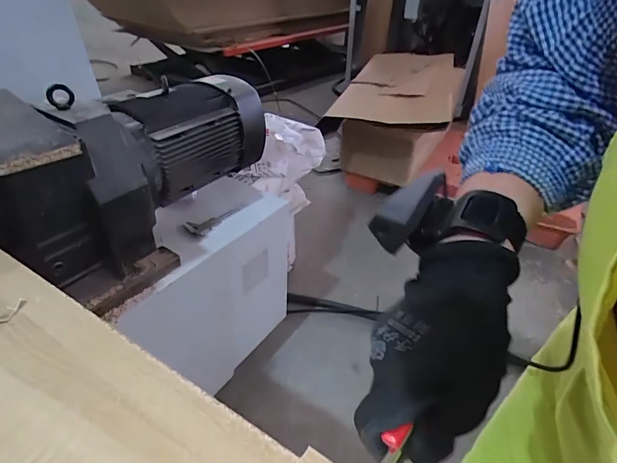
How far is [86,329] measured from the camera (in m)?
0.36

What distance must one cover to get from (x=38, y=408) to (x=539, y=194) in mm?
398

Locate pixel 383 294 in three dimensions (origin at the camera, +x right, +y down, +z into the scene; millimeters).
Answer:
(287, 243, 1504)

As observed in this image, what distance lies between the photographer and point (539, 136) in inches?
10.55

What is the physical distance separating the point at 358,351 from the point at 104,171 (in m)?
0.95

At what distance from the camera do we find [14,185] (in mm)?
530

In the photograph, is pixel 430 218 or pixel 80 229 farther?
pixel 80 229

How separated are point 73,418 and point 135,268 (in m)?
0.45

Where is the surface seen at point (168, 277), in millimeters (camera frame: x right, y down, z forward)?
(-268, 88, 749)

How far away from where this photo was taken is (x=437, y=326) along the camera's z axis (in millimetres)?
230

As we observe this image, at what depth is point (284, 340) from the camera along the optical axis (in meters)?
1.28

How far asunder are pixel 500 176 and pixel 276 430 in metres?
1.03

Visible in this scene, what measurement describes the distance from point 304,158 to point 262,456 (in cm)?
112.0

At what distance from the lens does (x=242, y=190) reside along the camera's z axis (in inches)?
39.70

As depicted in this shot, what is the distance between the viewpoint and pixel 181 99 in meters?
0.78

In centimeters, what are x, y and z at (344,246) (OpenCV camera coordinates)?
(14.3, 5.7, 156.1)

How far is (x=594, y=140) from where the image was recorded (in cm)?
27.1

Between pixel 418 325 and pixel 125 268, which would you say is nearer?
pixel 418 325

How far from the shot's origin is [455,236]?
0.26m

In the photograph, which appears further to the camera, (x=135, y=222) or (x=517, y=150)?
(x=135, y=222)

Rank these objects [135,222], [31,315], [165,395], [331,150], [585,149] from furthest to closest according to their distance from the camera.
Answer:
[331,150] → [135,222] → [31,315] → [165,395] → [585,149]

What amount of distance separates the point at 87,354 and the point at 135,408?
0.07 m

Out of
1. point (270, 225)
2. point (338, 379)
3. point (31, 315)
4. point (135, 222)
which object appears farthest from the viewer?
point (270, 225)
